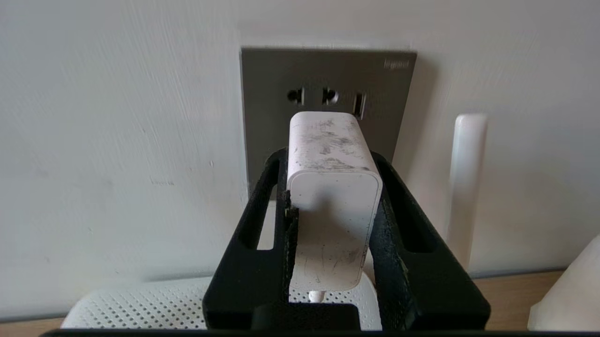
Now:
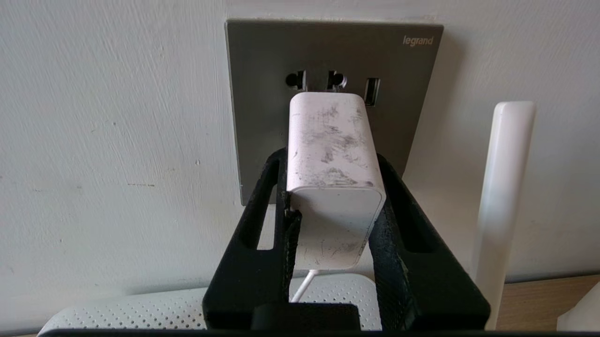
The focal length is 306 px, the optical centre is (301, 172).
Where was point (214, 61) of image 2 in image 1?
[229, 79]
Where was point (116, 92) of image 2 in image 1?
[147, 104]
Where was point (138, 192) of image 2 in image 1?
[159, 189]
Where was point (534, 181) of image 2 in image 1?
[505, 183]
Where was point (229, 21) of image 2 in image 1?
[243, 49]
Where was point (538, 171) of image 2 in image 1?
[508, 174]
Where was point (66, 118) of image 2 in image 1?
[104, 125]
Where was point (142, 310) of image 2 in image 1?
[156, 297]
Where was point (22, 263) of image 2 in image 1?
[55, 250]
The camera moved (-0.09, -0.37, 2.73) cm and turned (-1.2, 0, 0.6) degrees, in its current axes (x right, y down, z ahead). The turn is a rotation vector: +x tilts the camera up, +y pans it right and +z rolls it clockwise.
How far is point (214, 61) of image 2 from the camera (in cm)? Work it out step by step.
In image 1: (229, 79)
Lens distortion: small
With the camera's turn undone = (229, 79) rotated by (1.2, 0, -0.6) degrees = (228, 73)
Parallax in x = 228 − 214 = 14 px
Pixels from centre = 228 − 301 = -73 px
Depth = (focal length × move right − pixels from centre × move ahead) / parallax = (306 × (-0.09) − (-73) × 2.73) / 14 = (-27.54 − (-199.29)) / 14 = 171.75 / 14 = 12.3 cm
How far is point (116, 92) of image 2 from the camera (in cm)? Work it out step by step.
In image 1: (147, 104)
Lens distortion: small
With the camera's turn undone = (147, 104) rotated by (1.2, 0, -0.6) degrees = (146, 99)
Parallax in x = 146 − 116 = 30 px
Pixels from centre = 146 − 301 = -155 px
Depth = (focal length × move right − pixels from centre × move ahead) / parallax = (306 × (-0.09) − (-155) × 2.73) / 30 = (-27.54 − (-423.15)) / 30 = 395.61 / 30 = 13.2 cm
